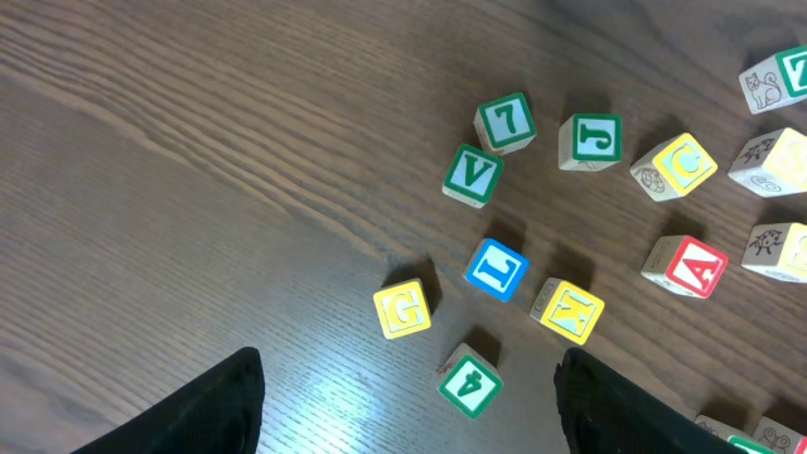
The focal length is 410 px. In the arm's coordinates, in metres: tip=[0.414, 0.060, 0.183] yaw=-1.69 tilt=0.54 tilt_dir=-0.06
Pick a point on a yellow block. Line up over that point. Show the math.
Yellow block: at (401, 308)
Going straight down, the gripper lands at: (413, 303)
Offset right in the picture ≈ -0.008 m
Offset up in the picture ≈ -0.003 m
Picture right, in the arm's axes = (cos(yaw), sin(yaw)) = (cos(-1.69), sin(-1.69)) = (-0.119, -0.993)
Picture up, in the arm's axes = (-sin(yaw), cos(yaw)) = (0.993, -0.119)
Move = offset right · picture right + offset up · picture up = -0.008 · (-0.119, -0.993) + (-0.003) · (0.993, -0.119) = (-0.002, 0.008) m
New position = tip + move = (0.414, 0.060) + (-0.002, 0.008) = (0.412, 0.068) m
Length of the move = √((-0.002)² + 0.008²) = 0.008 m
Lined up already (within 0.02 m)? 0.008 < 0.02, so yes
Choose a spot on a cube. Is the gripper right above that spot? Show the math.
Cube: at (676, 165)
Going straight down, the gripper lands at: (413, 303)
Offset right in the picture ≈ 0.161 m
Offset up in the picture ≈ 0.086 m
Picture right, in the arm's axes = (cos(yaw), sin(yaw)) = (cos(-1.69), sin(-1.69)) = (-0.119, -0.993)
Picture up, in the arm's axes = (-sin(yaw), cos(yaw)) = (0.993, -0.119)
Move = offset right · picture right + offset up · picture up = 0.161 · (-0.119, -0.993) + 0.086 · (0.993, -0.119) = (0.066, -0.170) m
New position = tip + move = (0.414, 0.060) + (0.066, -0.170) = (0.480, -0.110) m
Length of the move = √(0.066² + (-0.170)²) = 0.182 m
Lined up (within 0.02 m)? 0.182 ≥ 0.02, so no
